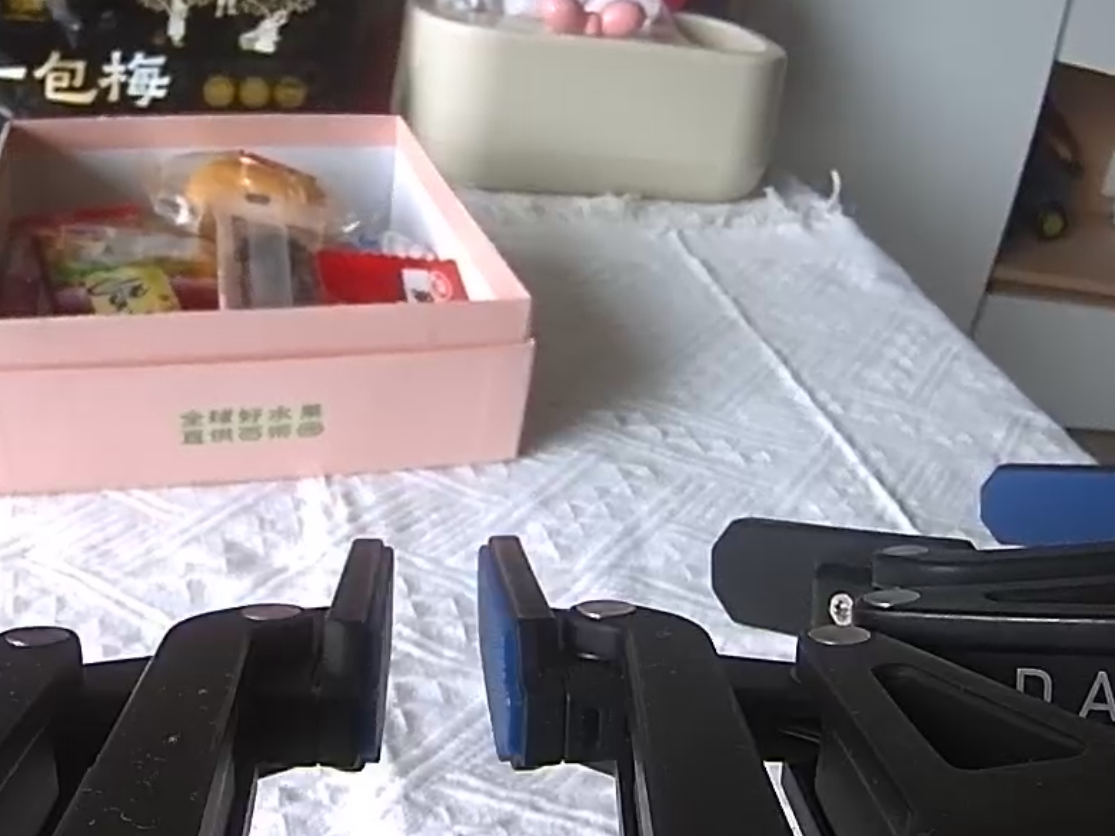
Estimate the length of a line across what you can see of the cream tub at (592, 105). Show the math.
True size ≈ 23.6 cm
Edge pixels: (396, 75), (775, 104)
Size in pixels = sqrt((775 - 396)^2 + (104 - 75)^2) = 380 px
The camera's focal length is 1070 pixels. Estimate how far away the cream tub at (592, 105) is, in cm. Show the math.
Depth = focal length * true size / size in pixels = 1070 * 23.6 / 380 = 66.5 cm
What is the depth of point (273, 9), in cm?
58.5
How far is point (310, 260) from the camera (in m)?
0.42
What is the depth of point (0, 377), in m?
0.32
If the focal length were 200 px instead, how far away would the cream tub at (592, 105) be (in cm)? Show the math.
Depth = focal length * true size / size in pixels = 200 * 23.6 / 380 = 12.4 cm
